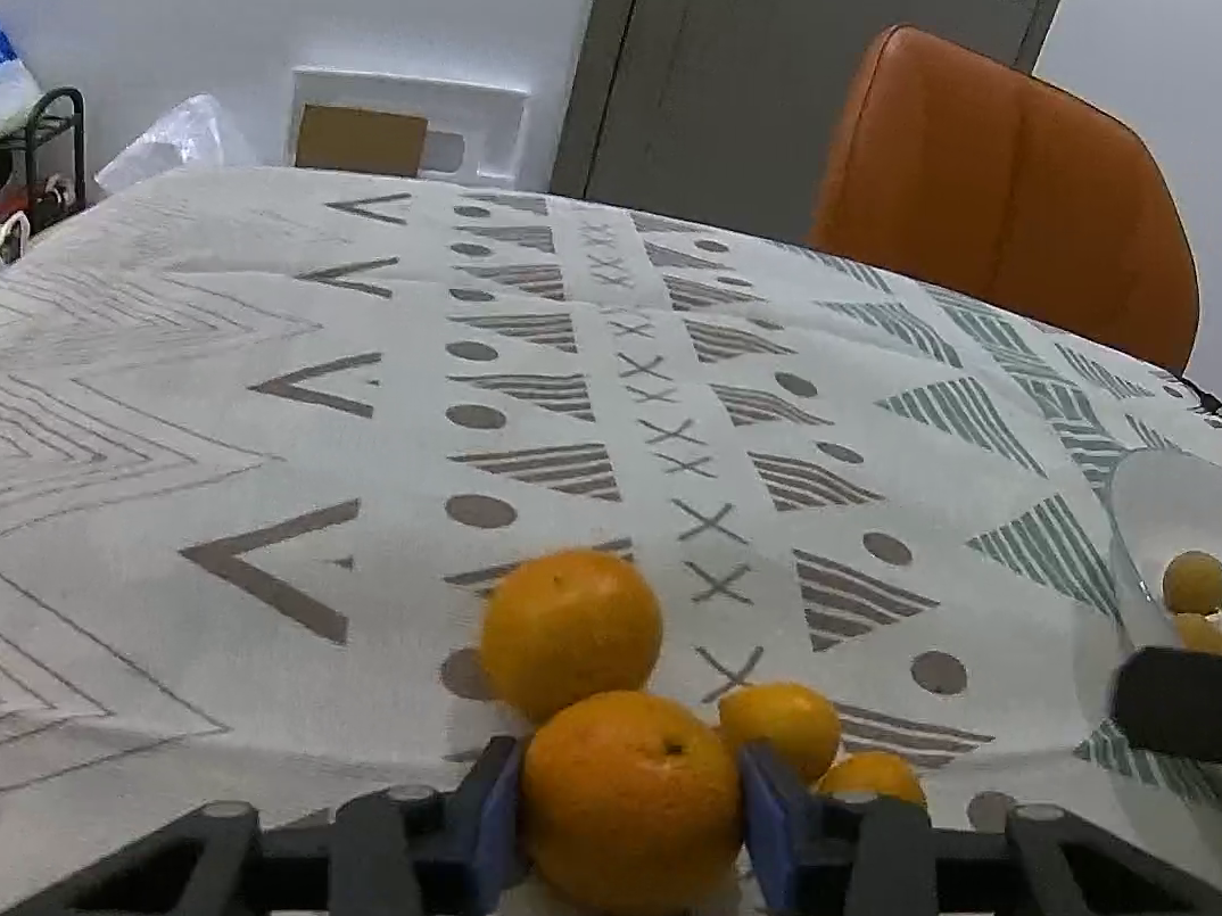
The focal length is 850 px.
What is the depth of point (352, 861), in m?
0.083
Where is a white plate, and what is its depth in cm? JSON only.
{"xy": [1172, 503], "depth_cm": 29.3}
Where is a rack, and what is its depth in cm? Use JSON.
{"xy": [48, 123], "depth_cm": 117.4}
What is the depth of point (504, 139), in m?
1.448
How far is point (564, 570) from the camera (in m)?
0.173
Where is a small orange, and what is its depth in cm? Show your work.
Position in the image: (572, 626)
Edge pixels: (481, 660), (655, 599)
Apparent size = √((655 − 481)² + (660 − 599)²) = 184 px
True size ≈ 3.8 cm
Depth = focal length × true size / apparent size = 850 × 3.8 / 184 = 17.6 cm
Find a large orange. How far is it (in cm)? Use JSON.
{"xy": [629, 817], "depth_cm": 13.0}
